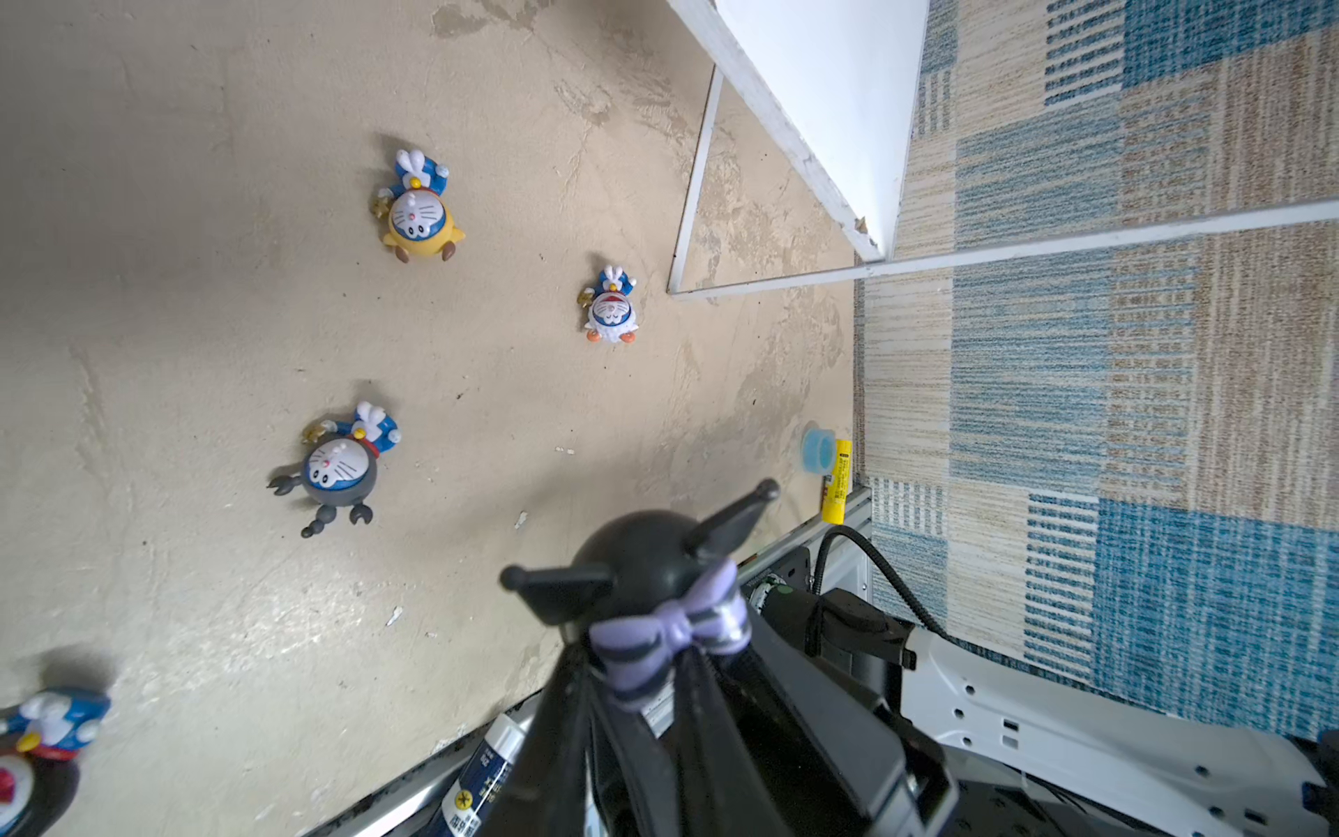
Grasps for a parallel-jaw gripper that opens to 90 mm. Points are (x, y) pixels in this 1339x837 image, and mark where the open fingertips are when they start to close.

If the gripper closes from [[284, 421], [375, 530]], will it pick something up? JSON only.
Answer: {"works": true}

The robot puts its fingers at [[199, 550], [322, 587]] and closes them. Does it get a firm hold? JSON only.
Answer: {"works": false, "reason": "misses"}

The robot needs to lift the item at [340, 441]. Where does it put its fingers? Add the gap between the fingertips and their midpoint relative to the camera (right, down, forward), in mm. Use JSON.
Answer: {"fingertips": [[289, 428], [388, 507]], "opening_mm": 55, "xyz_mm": [-139, 29, 218]}

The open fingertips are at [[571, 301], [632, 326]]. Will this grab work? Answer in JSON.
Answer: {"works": true}

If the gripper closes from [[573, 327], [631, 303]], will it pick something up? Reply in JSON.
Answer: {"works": false, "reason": "blocked"}

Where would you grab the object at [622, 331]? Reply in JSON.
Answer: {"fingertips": [[558, 306], [635, 352]]}

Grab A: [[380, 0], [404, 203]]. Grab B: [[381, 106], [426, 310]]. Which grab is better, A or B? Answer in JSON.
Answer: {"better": "B", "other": "finger_hits_object"}

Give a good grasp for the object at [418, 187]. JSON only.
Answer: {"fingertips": [[383, 114], [444, 301]]}

